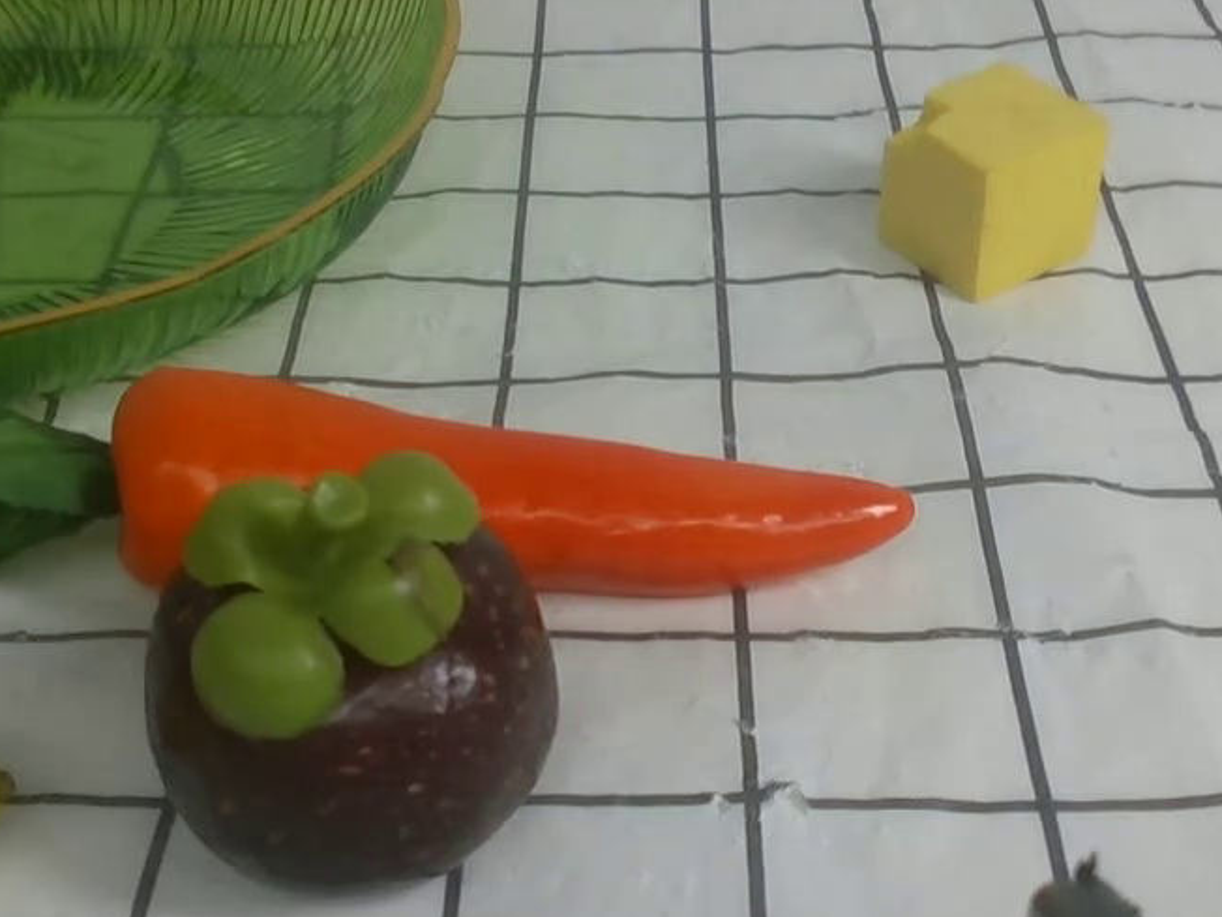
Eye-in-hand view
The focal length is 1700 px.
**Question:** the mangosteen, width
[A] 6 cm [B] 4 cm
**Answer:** A

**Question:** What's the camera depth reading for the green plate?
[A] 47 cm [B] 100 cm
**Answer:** A

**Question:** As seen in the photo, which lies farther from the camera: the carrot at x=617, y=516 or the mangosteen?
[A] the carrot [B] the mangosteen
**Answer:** A

